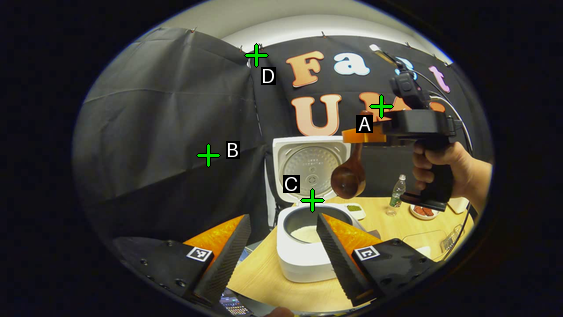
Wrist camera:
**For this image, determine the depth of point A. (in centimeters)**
63 centimeters

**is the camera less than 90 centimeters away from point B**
Yes

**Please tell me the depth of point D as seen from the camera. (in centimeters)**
90 centimeters

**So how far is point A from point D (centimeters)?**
110 centimeters

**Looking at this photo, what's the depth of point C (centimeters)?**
48 centimeters

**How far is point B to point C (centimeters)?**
54 centimeters

